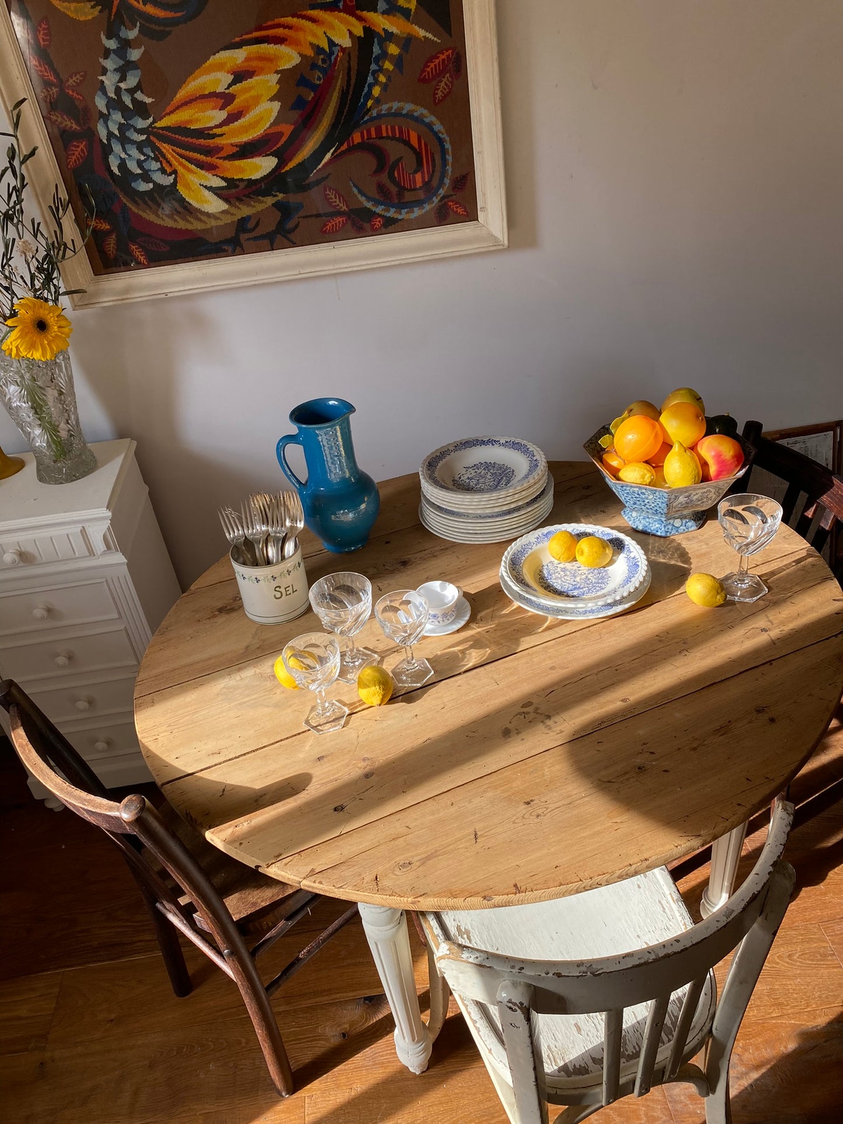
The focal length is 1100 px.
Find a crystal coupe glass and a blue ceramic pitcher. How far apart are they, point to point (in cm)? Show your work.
Crystal coupe glass: pixel (345, 616), depth ≈ 160.5 cm
Blue ceramic pitcher: pixel (331, 475), depth ≈ 177.9 cm
Gap in the image plane ≈ 22.4 cm
Depth gap = 177.9 − 160.5 = 17.4 cm
Straight-line distance = √(gap in the image plane² + depth gap²) = √(22.4² + 17.4²) = 28.4 cm
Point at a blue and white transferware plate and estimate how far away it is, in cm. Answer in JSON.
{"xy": [571, 607], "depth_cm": 166.4}
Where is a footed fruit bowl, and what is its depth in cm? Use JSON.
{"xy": [667, 499], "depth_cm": 174.6}
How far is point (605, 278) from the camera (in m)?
2.24
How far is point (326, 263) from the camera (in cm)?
208.6
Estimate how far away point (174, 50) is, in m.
1.86
